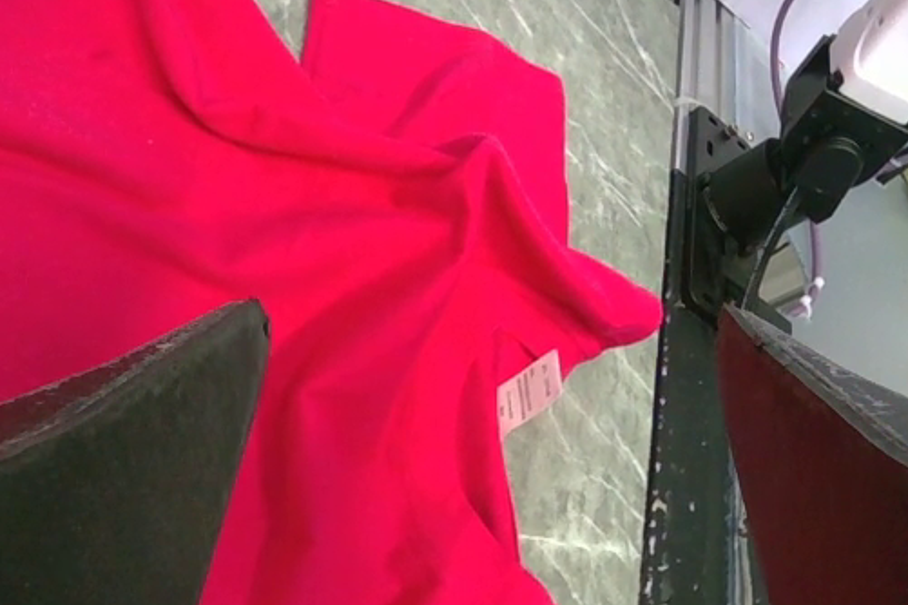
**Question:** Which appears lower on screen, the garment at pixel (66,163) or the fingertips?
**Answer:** The fingertips.

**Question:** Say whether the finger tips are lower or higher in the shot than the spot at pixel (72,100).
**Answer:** Lower.

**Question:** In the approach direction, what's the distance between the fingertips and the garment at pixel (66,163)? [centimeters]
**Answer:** ~11.8 cm.

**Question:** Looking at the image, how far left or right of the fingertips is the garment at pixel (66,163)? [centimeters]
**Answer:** Left by 16.2 cm.

